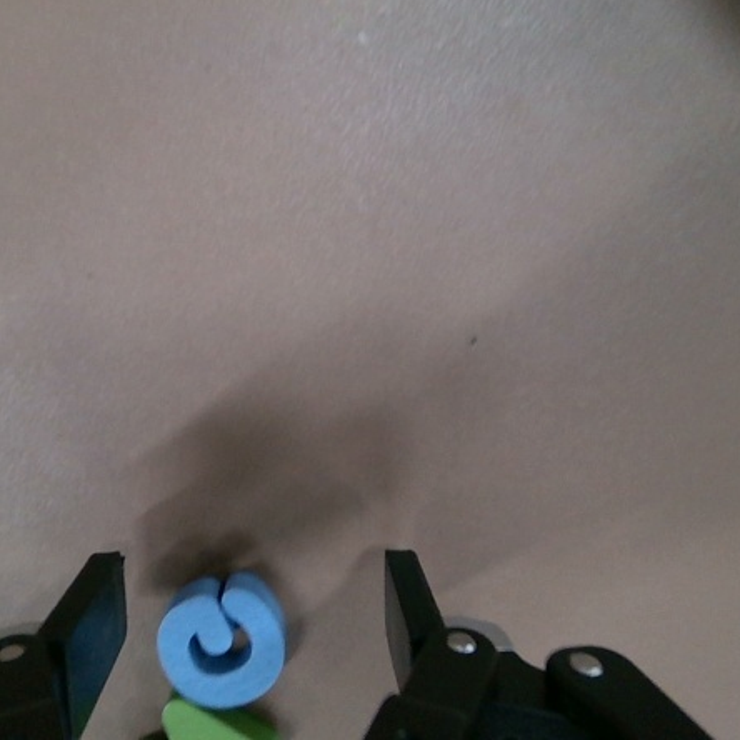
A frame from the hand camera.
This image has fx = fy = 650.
If I'm looking through this camera, how far away is the round blue letter located at (222, 639)?
1. 0.107 meters
2. 0.158 meters
2

The round blue letter located at (222, 639) less wide than 0.06 meters?
1. Yes
2. No
1

